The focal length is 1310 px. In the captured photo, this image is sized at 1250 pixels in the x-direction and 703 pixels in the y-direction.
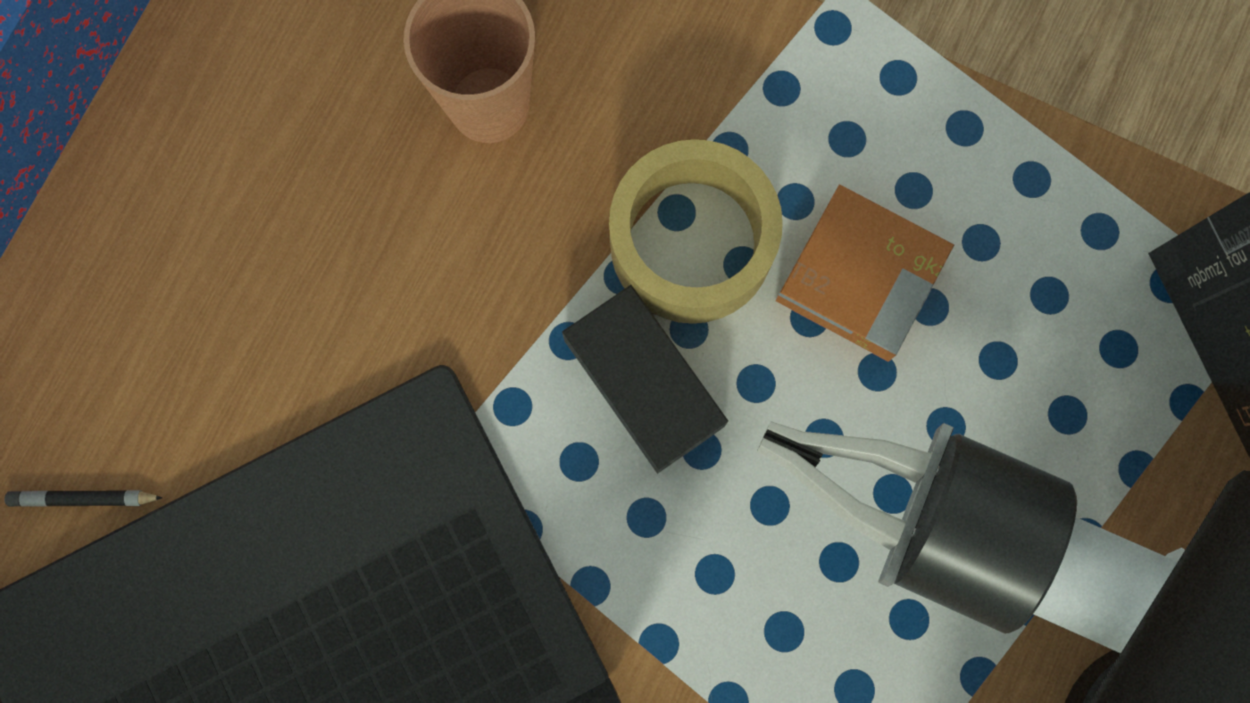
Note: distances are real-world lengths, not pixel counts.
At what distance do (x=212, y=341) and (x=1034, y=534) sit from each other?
0.484 m

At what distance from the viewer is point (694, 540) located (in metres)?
0.767

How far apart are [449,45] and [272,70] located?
0.126 m

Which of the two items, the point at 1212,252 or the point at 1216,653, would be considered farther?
the point at 1212,252

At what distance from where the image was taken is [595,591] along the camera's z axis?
0.762 metres

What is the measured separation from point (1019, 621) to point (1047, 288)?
25.1 cm

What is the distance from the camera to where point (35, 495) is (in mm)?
763

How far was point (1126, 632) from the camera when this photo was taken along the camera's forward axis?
61.8cm

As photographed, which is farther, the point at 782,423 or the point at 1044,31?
the point at 1044,31

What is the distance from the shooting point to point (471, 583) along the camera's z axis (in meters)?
0.751

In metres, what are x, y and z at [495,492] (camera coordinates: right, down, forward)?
(-0.075, 0.082, 0.760)

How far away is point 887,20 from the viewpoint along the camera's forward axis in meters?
0.819

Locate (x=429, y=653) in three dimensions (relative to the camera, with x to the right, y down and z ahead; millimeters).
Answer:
(-111, 172, 744)

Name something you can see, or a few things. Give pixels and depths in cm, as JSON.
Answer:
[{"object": "cup", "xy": [474, 62], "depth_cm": 80.0}, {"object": "pen", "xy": [78, 498], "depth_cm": 76.3}]

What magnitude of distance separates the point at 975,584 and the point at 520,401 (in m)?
0.293

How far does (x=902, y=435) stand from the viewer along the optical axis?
0.777 metres

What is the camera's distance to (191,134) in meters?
0.808

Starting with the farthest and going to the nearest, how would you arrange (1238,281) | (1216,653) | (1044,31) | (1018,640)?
(1044,31) > (1018,640) > (1238,281) > (1216,653)
